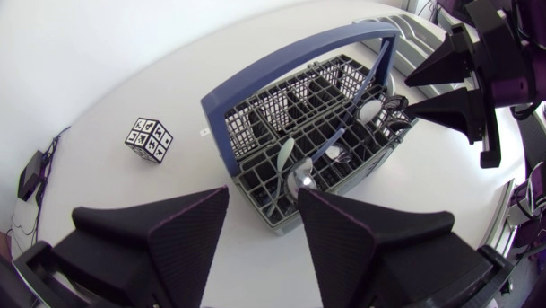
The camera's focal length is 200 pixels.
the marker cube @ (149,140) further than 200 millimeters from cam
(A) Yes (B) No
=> A
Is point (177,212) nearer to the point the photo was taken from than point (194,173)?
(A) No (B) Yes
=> B
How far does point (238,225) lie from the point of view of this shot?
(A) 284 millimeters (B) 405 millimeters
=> A
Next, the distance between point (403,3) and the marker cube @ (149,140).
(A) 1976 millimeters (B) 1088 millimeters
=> B
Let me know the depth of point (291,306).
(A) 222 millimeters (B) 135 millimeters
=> A
